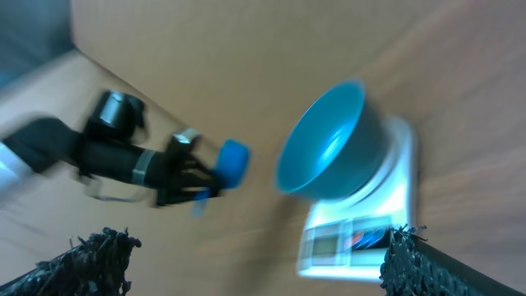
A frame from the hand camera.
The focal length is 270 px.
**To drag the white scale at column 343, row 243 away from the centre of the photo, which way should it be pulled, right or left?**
right

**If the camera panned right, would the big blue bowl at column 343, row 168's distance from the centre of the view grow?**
no

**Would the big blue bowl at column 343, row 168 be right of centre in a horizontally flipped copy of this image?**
no

